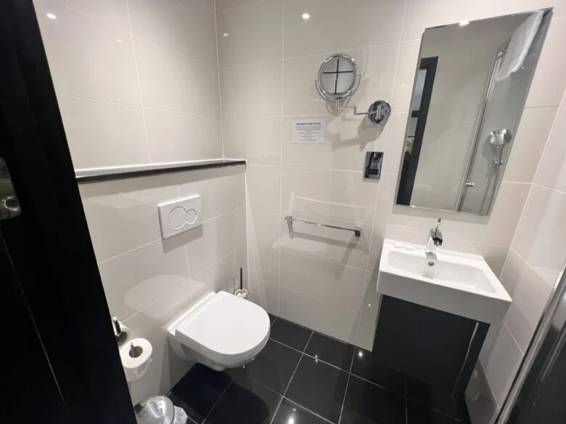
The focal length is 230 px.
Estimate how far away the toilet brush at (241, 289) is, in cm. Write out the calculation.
Opposite edges: (242, 267), (235, 295)
True size parallel to the image plane ≈ 22.2 cm
Size in pixels = √((242 - 235)² + (295 - 267)²) = 29 px
Distance from the camera = focal length · true size / size in pixels = 230 · 22.2 / 29 = 176.1 cm
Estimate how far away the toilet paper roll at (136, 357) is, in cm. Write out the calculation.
Opposite edges: (135, 338), (135, 380)
True size parallel to the image plane ≈ 17.9 cm
Size in pixels = 380 - 338 = 42 px
Distance from the camera = focal length · true size / size in pixels = 230 · 17.9 / 42 = 98.0 cm
